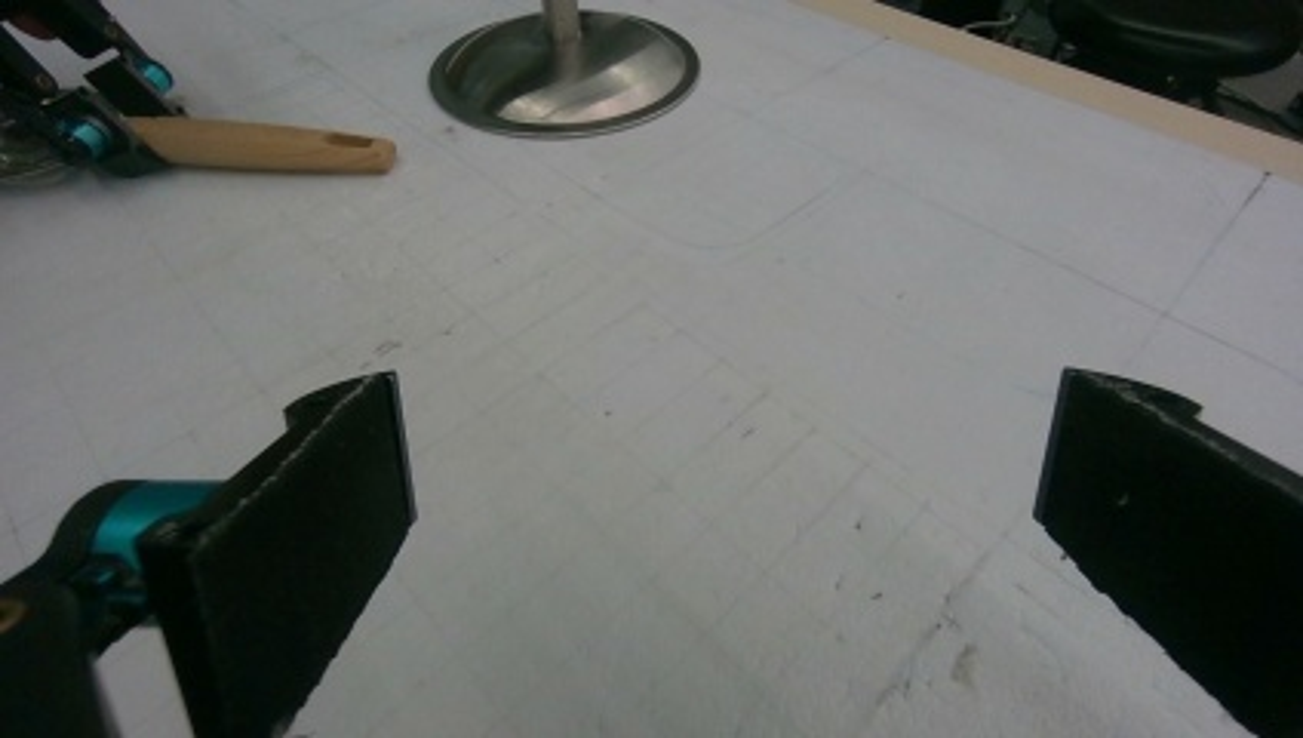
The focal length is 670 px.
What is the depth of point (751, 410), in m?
0.215
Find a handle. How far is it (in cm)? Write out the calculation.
Position in the image: (222, 146)
Endpoints: (141, 138), (395, 157)
Span in pixels = √((395 - 141)² + (157 - 138)²) = 255 px
Actual span ≈ 11.2 cm
Distance = focal length × actual span / span in pixels = 670 × 11.2 / 255 = 29.4 cm
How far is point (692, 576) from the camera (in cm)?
17.9
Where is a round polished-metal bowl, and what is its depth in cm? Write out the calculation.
Position in the image: (530, 84)
Endpoints: (431, 83), (698, 68)
Span in pixels = √((698 - 431)² + (83 - 68)²) = 267 px
Actual span ≈ 14.4 cm
Distance = focal length × actual span / span in pixels = 670 × 14.4 / 267 = 36.1 cm
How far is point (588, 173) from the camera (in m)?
0.304
